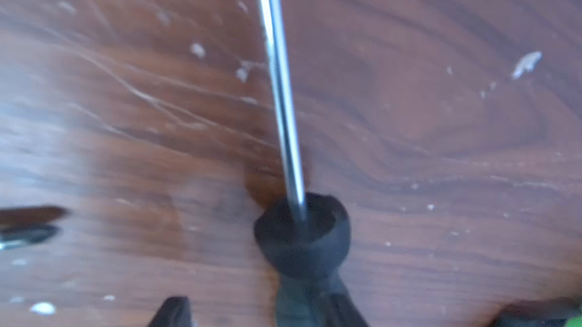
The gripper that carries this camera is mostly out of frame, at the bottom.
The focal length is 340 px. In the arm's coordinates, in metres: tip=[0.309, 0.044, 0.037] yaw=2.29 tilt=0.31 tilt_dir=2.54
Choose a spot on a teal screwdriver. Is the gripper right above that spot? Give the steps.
Teal screwdriver: at (300, 238)
Where the gripper would land: (224, 257)
Offset right in the picture ≈ 0.019 m
Offset up in the picture ≈ 0.017 m
Picture right, in the arm's axes = (cos(yaw), sin(yaw)) = (cos(2.29), sin(2.29)) = (-0.659, 0.752)
Picture up, in the arm's axes = (-sin(yaw), cos(yaw)) = (-0.752, -0.659)
Move = offset right · picture right + offset up · picture up = 0.019 · (-0.659, 0.752) + 0.017 · (-0.752, -0.659) = (-0.025, 0.003) m
New position = tip + move = (0.309, 0.044) + (-0.025, 0.003) = (0.284, 0.047) m
Distance to move = √((-0.025)² + 0.003²) = 0.025 m
Lined up (within 0.02 m)? 0.025 ≥ 0.02, so no
